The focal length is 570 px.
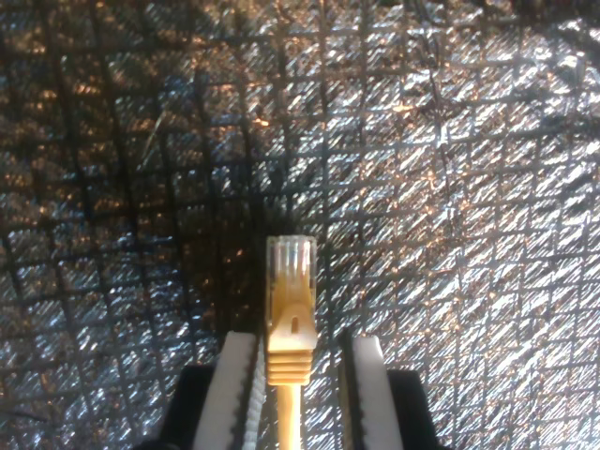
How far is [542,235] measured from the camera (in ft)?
0.505

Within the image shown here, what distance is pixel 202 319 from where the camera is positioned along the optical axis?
14.2 centimetres

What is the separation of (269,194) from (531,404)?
0.105 meters

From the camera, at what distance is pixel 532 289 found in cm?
16.0

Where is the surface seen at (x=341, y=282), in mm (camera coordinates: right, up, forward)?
(9, -15, 147)

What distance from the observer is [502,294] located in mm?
159

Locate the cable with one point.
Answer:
[288, 333]

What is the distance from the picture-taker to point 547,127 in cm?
14.3

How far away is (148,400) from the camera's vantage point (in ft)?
0.482

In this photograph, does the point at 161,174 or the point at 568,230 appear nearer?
the point at 161,174

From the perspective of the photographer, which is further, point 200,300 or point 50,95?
point 200,300

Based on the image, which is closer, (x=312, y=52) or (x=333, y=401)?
(x=312, y=52)

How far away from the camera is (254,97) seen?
12.4 cm

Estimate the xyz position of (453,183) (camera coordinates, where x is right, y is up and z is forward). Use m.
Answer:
(0.037, 0.010, 0.143)

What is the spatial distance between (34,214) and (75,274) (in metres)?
0.016

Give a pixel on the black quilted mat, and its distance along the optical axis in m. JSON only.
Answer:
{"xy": [450, 188], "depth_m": 0.143}

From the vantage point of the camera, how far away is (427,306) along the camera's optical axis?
0.509ft

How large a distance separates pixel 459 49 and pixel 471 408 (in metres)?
0.103

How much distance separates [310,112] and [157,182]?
0.037m
